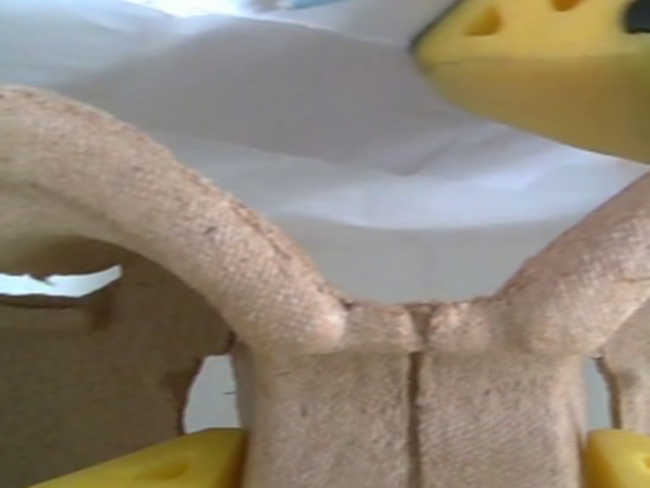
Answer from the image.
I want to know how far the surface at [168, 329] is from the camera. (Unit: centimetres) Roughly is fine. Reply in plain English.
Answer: Roughly 9 cm from the viewpoint.
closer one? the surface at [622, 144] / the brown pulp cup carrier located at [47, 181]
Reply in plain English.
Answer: The brown pulp cup carrier located at [47, 181] is nearer the lens.
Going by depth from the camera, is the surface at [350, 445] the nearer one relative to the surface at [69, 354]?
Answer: Yes
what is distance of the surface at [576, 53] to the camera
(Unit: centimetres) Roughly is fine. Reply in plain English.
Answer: That's 9 cm.
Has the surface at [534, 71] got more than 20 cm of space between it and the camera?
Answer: No
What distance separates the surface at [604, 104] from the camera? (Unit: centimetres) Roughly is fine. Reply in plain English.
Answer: That's 9 cm.
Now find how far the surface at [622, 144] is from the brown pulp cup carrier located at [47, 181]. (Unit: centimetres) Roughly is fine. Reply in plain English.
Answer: About 7 cm, straight-line.
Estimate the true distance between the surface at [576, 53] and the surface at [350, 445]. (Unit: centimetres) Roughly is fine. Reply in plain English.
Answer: Best guess: 5 cm.
